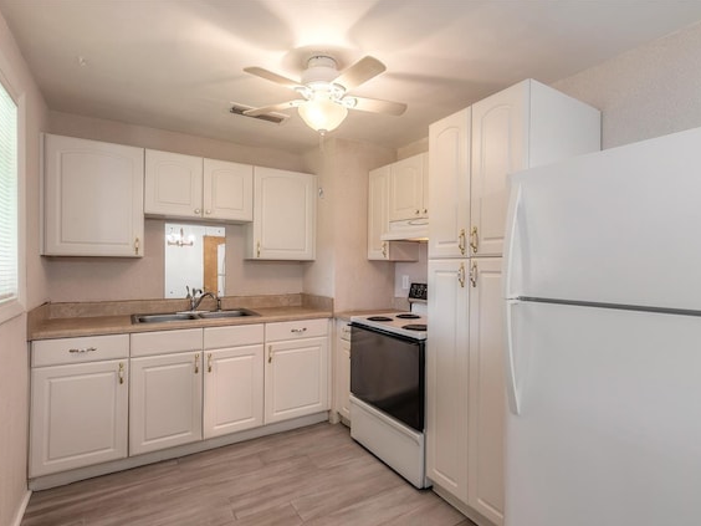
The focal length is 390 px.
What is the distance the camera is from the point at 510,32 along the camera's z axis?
5.90 ft

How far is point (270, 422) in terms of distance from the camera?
3.03 metres

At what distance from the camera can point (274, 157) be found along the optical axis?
375 cm

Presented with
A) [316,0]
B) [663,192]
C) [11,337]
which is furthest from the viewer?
[11,337]

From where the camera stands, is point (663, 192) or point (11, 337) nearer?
point (663, 192)

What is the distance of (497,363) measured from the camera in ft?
6.09

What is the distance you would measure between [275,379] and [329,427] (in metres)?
0.64

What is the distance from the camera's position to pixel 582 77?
6.97 feet

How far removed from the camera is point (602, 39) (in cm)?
183

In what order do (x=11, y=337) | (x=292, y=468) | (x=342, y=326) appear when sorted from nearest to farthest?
(x=11, y=337)
(x=292, y=468)
(x=342, y=326)

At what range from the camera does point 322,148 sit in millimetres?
3501

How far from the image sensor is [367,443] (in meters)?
2.81

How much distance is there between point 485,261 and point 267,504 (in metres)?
1.81

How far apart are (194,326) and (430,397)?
1675mm

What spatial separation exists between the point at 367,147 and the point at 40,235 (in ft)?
8.23

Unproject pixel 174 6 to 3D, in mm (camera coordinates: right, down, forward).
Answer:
(-753, -1098, 1680)

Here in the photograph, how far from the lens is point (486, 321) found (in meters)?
1.92

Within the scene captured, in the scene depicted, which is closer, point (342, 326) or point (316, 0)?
point (316, 0)

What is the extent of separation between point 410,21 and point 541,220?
108cm

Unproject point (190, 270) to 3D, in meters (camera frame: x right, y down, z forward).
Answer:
(-1.37, 0.07, 3.36)

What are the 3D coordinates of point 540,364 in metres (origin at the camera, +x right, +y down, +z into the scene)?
(0.67, 0.36, 1.36)

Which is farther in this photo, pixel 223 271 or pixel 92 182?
pixel 223 271

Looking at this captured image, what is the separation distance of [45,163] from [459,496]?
3227 millimetres
